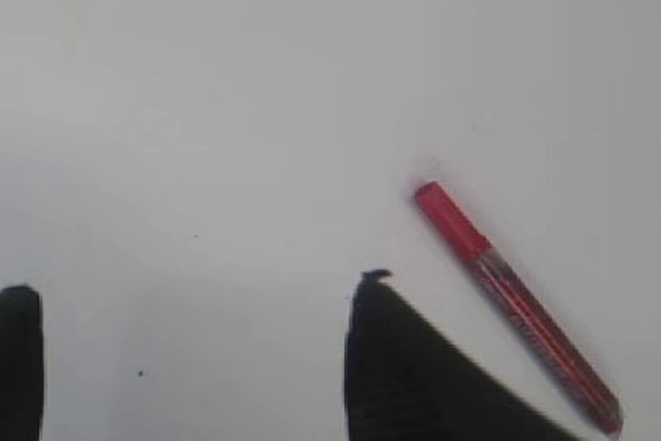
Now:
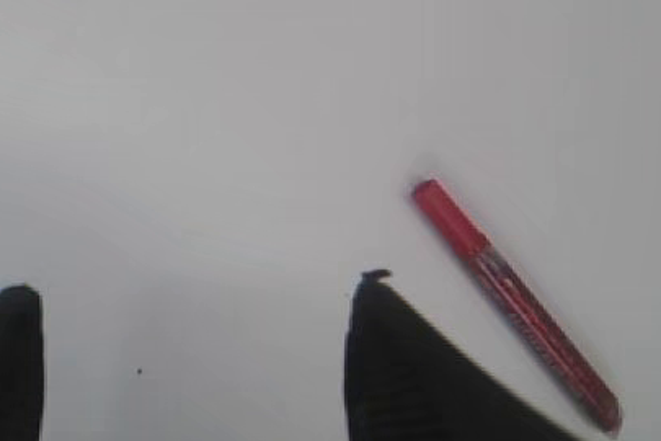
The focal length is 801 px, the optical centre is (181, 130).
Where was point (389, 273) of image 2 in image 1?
[389, 273]
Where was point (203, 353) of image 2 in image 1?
[204, 356]
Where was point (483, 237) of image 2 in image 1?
[485, 240]
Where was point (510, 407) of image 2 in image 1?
on the gripper
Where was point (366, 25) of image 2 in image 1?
[368, 28]
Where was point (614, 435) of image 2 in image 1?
[616, 436]
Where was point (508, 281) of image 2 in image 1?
[509, 284]
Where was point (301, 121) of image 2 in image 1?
[302, 124]
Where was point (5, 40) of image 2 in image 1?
[8, 42]
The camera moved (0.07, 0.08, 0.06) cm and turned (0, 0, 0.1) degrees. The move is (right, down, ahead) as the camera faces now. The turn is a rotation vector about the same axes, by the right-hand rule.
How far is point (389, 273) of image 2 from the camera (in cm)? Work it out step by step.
Same point in image 1: (389, 273)
Lens distortion: small
Corrected for the turn = (389, 273) rotated by (0, 0, -0.1) degrees = (389, 273)
Shift in x = 389 - 389 = 0 px, too small to triangulate
Depth by eye ~ 32.3 cm
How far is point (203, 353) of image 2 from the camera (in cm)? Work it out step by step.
Same point in image 1: (204, 356)
Lens distortion: small
Corrected for the turn = (204, 356) rotated by (0, 0, -0.1) degrees = (204, 356)
Shift in y = 356 - 353 = 3 px, too small to triangulate
Depth by eye ~ 31.0 cm
